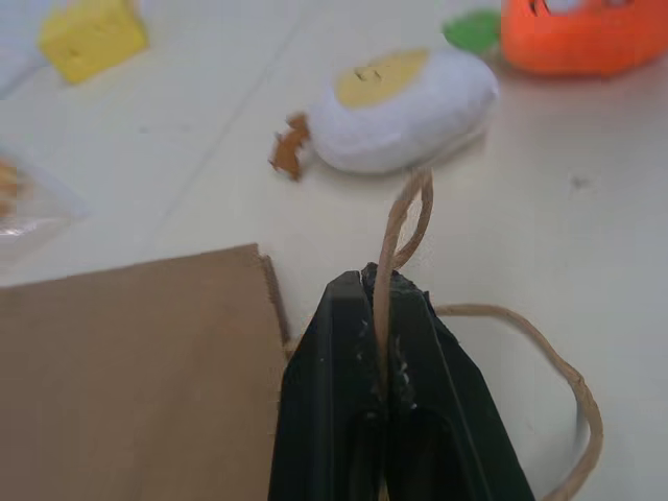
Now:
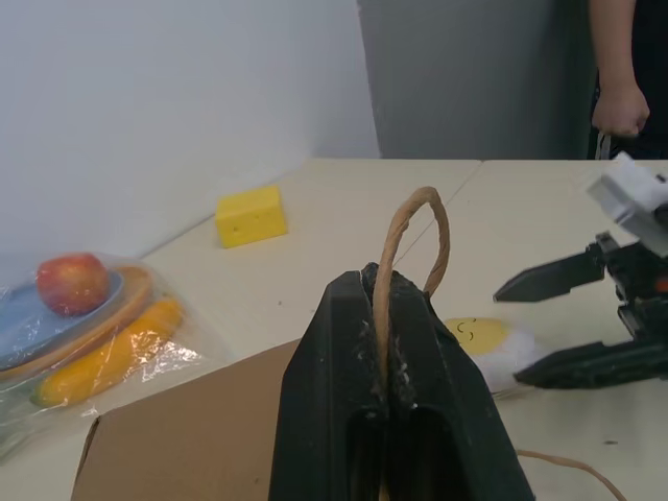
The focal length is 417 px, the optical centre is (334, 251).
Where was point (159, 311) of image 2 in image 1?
out of view
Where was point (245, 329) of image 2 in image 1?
[100, 172]
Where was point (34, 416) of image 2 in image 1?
out of view
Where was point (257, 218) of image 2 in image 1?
[97, 31]
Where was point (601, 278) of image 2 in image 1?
out of view
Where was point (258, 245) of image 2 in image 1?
[113, 71]
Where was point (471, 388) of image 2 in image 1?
on the gripper
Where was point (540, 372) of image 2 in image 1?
moved
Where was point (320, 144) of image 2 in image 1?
out of view
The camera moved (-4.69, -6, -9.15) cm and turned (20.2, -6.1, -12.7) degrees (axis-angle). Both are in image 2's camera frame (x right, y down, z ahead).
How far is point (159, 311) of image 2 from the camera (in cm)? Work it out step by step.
Same point in image 1: out of view, so can't triangulate
Estimated depth ≈ 43.8 cm
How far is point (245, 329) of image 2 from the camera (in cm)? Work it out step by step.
Same point in image 1: (100, 172)
Lens distortion: small
Without the rotation = (100, 172) rotated by (-20.2, 6.1, 12.7) degrees = (165, 278)
Parallax in x = 165 - 245 = -80 px
Pixels from centre = 165 - 334 = -169 px
Depth = (focal length × move right - pixels from centre × move ahead) / parallax = (417 × (-4.69) - (-169) × (-9.15)) / (-80) = (-1955.73 - 1546.35) / (-80) = -3502.08 / (-80) = 43.8 cm
